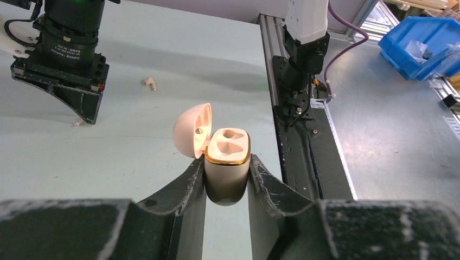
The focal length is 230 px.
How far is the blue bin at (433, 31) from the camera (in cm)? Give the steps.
Real size ≈ 18.0 cm
Edges: (419, 17), (419, 79)
Size in pixels = 79 - 17 = 62 px
Distance from the camera = focal length · real size / size in pixels = 230 · 18.0 / 62 = 66.8 cm
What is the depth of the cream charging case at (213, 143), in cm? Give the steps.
Real size ≈ 5.0 cm
Edges: (190, 108), (244, 190)
Size in pixels = √((244 - 190)² + (190 - 108)²) = 98 px
Distance from the camera = focal length · real size / size in pixels = 230 · 5.0 / 98 = 11.7 cm
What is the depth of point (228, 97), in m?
0.487
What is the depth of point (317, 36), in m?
0.399
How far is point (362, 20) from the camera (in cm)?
72.3
